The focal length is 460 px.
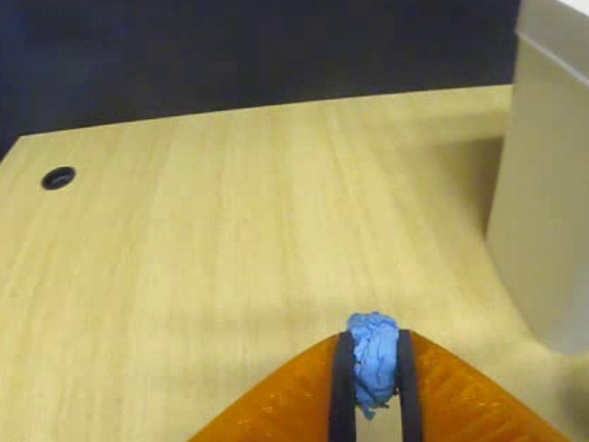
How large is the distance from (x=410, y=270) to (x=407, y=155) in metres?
0.204

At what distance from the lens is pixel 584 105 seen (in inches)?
8.59

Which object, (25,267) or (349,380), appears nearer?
(349,380)

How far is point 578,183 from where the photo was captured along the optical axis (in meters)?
0.247

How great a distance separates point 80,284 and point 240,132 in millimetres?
326

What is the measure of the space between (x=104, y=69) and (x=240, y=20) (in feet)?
0.694

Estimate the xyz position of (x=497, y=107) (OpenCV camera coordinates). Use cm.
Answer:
(31.5, -19.7, 62.8)

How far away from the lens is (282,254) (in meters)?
0.476

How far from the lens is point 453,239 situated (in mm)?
473

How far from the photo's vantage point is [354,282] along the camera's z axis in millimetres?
443

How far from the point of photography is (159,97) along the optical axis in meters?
0.618

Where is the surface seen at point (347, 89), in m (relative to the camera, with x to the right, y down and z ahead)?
(0.076, -0.223, 0.640)

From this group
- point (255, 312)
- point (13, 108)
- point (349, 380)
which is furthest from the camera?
point (13, 108)

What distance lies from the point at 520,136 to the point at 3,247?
1.986ft

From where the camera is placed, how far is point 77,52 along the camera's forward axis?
531 mm

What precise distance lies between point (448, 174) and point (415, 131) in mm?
102

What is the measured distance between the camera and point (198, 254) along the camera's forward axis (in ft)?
1.589

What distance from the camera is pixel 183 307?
0.433 m

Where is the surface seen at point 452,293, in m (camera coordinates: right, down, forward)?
(0.152, 0.086, 0.419)

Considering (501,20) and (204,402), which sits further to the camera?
(501,20)

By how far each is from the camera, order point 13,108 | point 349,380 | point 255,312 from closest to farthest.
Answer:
point 349,380 < point 255,312 < point 13,108

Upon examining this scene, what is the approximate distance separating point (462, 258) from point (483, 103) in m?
0.341

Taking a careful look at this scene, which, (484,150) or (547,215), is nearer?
(547,215)
